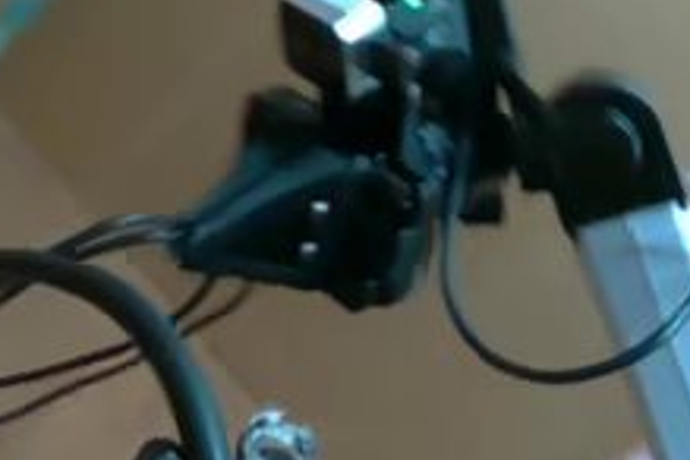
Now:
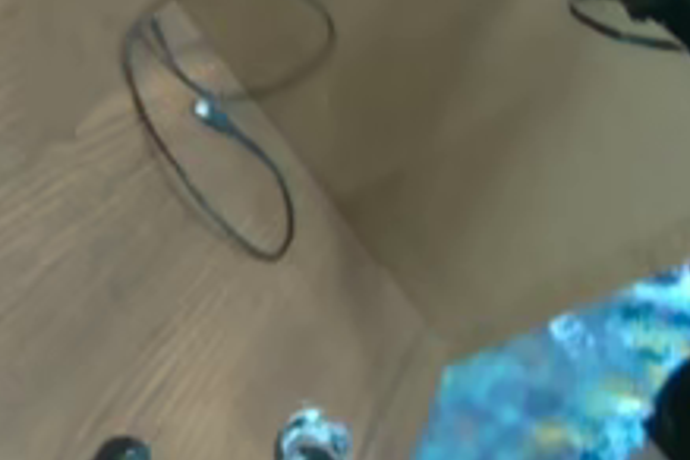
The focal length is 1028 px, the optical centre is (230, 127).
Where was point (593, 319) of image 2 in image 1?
out of view
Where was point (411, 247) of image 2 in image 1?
out of view
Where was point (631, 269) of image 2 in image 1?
out of view
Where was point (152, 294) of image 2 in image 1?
out of view
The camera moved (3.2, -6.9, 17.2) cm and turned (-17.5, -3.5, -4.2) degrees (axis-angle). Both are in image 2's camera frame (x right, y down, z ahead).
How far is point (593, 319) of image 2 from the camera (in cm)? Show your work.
Same point in image 1: out of view, so can't triangulate
Estimated depth: about 101.8 cm
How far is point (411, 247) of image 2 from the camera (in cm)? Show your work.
Same point in image 1: out of view, so can't triangulate
Estimated depth: about 105.9 cm
